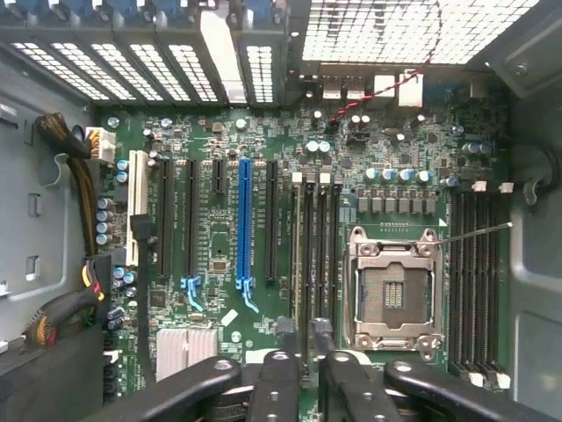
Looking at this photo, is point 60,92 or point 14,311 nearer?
point 14,311

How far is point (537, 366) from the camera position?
0.244 meters

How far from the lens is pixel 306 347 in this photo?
0.868ft

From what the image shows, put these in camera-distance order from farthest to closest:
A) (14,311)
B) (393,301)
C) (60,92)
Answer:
(393,301) > (60,92) > (14,311)

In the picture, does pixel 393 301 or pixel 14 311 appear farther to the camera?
pixel 393 301

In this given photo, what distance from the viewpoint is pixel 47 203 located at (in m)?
0.224

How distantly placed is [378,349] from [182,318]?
0.153m

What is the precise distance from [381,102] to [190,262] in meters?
0.186

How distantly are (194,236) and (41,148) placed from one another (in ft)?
0.372

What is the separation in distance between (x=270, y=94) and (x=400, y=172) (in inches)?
4.48

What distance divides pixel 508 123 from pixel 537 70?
0.251ft

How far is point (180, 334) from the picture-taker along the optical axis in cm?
25.9

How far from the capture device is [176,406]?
0.271 feet

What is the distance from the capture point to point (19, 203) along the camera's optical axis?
0.199 metres

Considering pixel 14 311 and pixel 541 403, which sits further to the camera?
pixel 541 403

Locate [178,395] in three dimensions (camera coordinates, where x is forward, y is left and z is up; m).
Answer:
(0.085, 0.025, -0.045)

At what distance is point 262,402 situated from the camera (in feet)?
0.265

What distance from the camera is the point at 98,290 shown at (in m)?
0.228

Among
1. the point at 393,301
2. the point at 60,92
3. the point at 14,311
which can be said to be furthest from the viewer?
the point at 393,301

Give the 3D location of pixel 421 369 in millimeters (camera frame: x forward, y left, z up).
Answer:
(98, -41, -44)

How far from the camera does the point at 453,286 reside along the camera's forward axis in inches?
10.54

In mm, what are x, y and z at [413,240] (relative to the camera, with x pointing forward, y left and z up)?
(270, -104, -20)

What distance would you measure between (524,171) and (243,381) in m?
0.264
